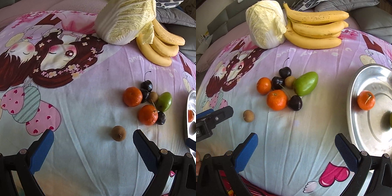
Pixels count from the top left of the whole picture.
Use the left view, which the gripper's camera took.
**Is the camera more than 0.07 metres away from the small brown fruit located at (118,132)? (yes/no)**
yes

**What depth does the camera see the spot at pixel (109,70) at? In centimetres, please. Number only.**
21.6

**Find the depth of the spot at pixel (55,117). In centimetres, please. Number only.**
16.1

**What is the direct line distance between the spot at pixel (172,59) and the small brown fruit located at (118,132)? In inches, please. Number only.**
14.5

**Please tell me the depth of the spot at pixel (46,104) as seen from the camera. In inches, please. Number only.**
6.5

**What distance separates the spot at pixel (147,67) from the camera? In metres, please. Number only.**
0.248

